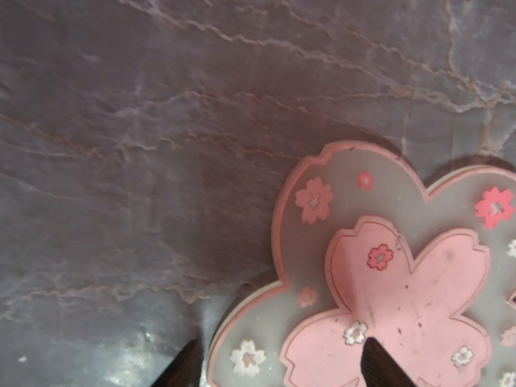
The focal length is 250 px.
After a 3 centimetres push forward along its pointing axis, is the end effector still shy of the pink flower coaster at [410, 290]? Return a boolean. False
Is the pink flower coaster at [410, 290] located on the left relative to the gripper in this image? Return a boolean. False
